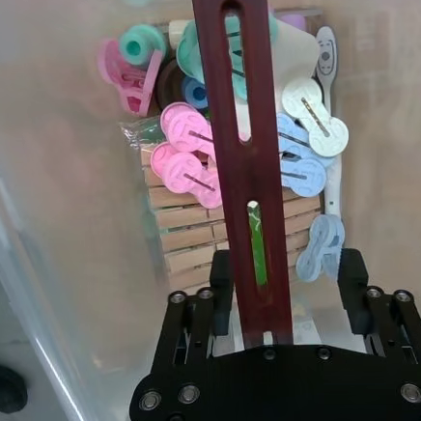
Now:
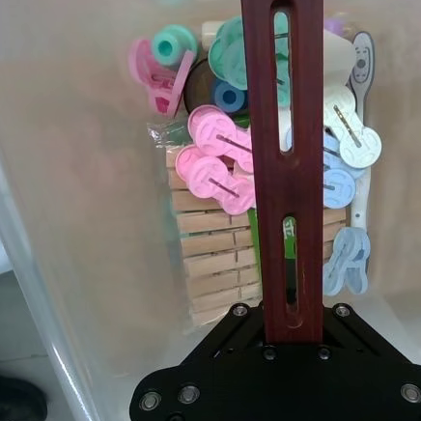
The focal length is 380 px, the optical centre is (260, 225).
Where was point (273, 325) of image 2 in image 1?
moved
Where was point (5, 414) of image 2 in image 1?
out of view
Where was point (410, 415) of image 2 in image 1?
on the gripper
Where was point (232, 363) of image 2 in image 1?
on the gripper
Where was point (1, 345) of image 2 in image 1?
out of view
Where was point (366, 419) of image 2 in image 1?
on the gripper
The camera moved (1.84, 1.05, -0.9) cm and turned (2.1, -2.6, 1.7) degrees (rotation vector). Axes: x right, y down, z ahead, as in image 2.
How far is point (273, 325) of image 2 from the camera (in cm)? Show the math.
Same point in image 1: it moved, so can't triangulate
Depth by eye ≈ 12.9 cm
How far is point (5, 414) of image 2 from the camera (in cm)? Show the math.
Same point in image 1: out of view, so can't triangulate
Depth by eye ≈ 97.5 cm
